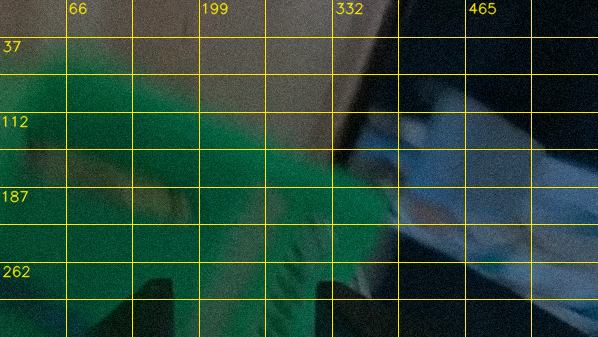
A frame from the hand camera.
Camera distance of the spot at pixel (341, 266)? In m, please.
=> 0.224
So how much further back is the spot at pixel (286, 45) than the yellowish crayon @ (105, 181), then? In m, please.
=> 0.045
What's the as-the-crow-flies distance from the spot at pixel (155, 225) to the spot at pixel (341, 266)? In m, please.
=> 0.070
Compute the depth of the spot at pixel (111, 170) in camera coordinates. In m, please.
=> 0.191
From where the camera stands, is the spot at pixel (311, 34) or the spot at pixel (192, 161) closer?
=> spot at pixel (192, 161)
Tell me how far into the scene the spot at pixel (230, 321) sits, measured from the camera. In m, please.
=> 0.240
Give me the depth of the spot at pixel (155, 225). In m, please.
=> 0.214
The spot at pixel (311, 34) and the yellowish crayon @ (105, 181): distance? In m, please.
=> 0.104
